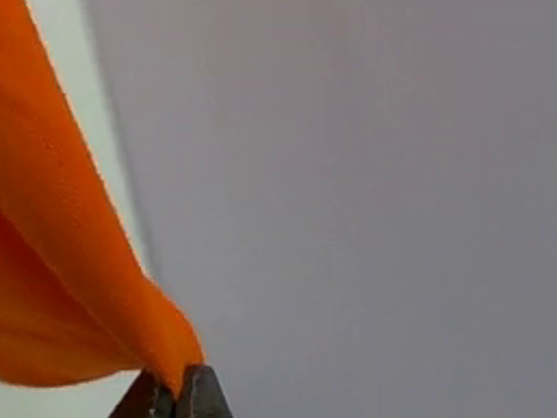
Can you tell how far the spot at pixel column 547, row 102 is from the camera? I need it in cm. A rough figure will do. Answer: 48
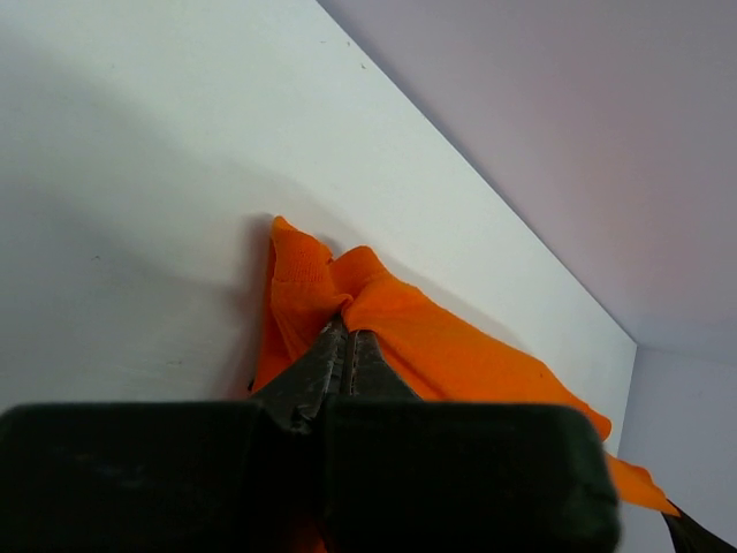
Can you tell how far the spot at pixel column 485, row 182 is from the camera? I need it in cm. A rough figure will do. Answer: 30
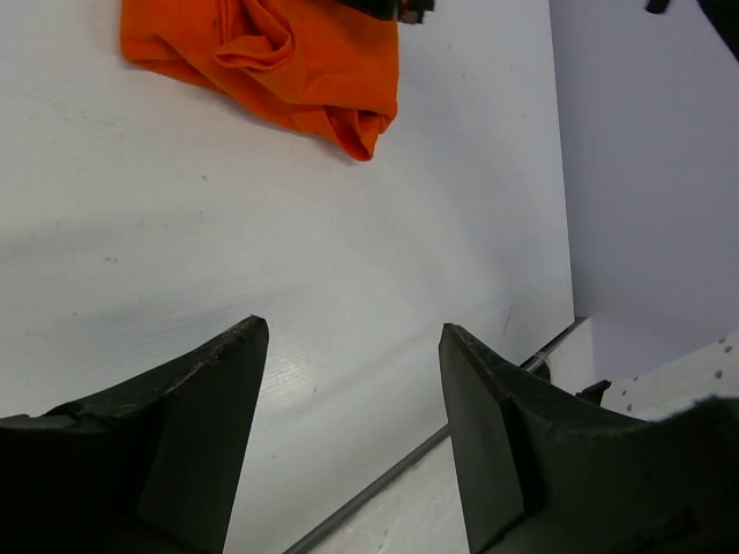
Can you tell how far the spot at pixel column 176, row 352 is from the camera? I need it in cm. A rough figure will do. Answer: 28
